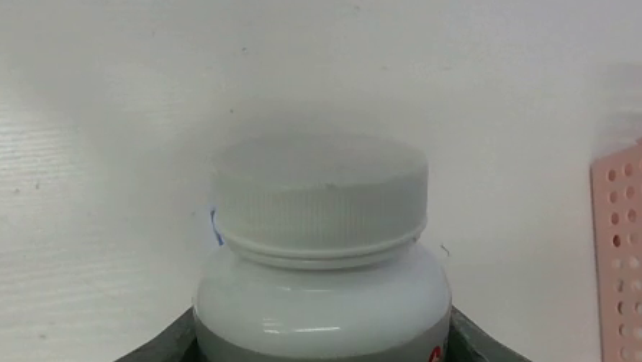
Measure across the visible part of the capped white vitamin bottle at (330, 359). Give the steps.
Real size ≈ 4.4 cm
Opposite edges: (202, 359), (444, 359)
Apparent size = 444 - 202 = 242 px
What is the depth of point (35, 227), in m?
0.302
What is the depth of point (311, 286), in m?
0.091
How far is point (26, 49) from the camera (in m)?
0.309
